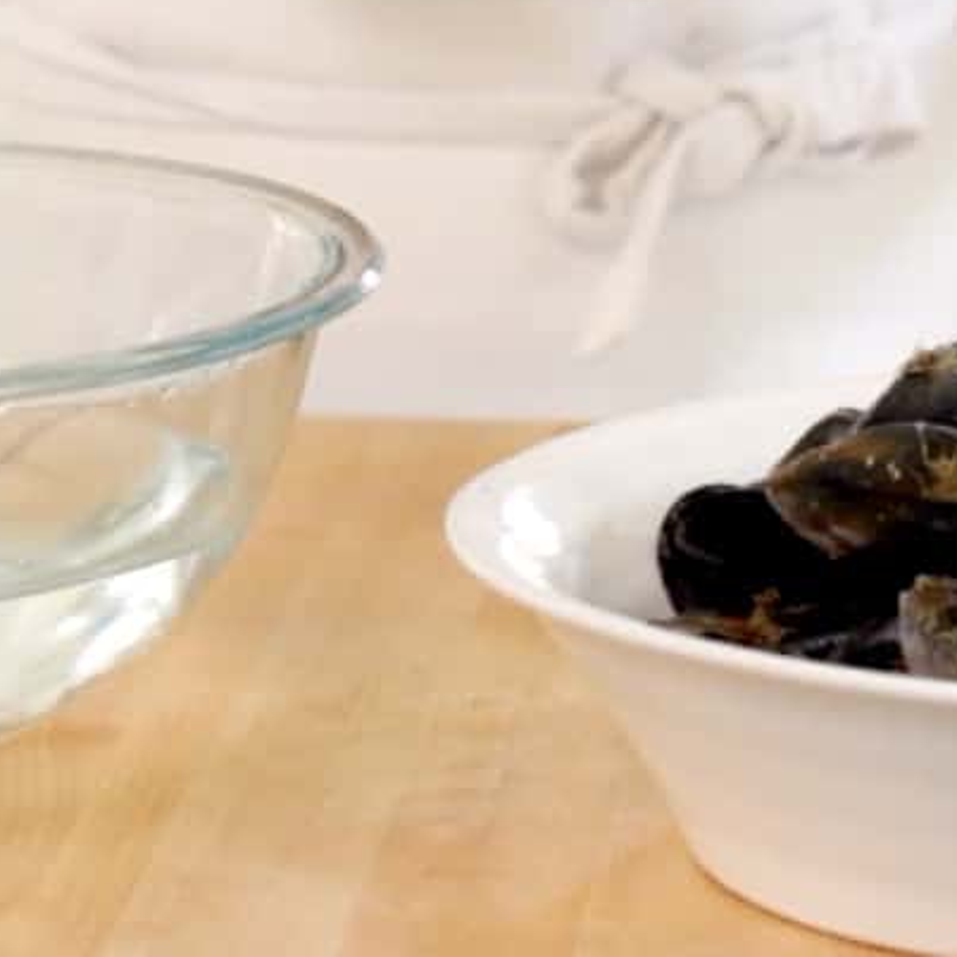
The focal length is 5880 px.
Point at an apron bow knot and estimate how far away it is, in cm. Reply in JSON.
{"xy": [712, 148], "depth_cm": 184.5}
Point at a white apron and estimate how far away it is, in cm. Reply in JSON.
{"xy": [524, 91], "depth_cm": 185.1}
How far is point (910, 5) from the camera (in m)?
1.920
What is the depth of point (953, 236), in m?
1.952
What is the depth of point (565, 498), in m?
1.349
